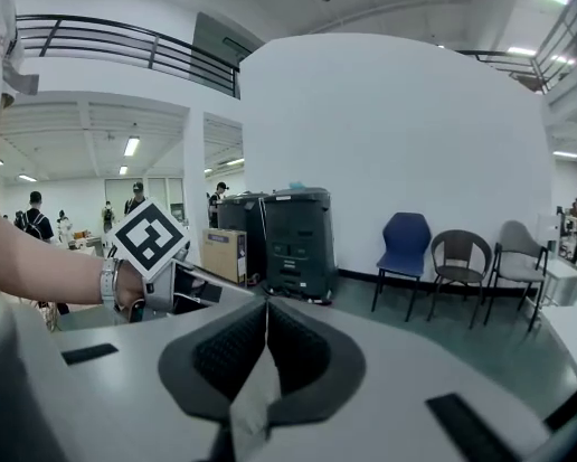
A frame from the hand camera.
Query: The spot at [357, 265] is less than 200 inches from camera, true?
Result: Yes.
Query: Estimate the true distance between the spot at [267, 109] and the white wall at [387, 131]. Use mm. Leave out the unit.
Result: 1727
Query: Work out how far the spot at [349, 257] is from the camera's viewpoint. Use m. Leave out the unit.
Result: 1.972
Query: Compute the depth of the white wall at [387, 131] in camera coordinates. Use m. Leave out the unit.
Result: 1.440
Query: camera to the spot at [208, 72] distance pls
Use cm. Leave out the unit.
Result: 194.9
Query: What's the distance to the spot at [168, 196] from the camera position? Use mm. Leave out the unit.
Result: 4125
